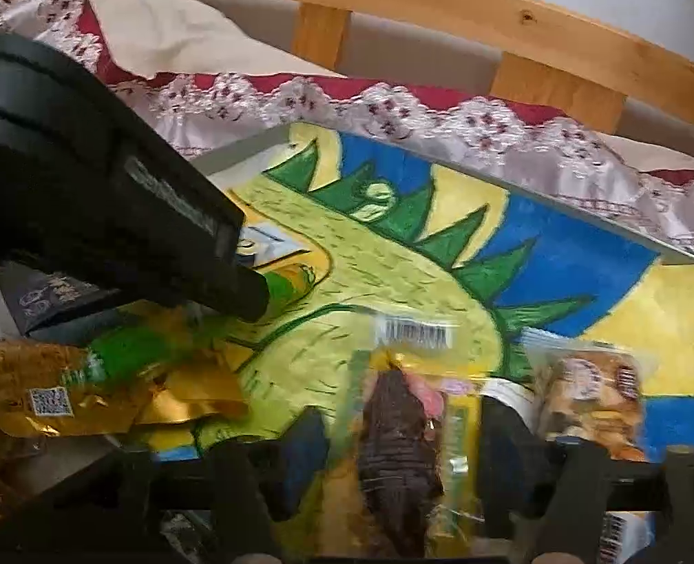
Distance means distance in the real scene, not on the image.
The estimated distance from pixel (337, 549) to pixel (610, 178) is 11.6 inches.
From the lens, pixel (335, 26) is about 16.8 inches away.
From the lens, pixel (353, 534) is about 5.6 inches away.
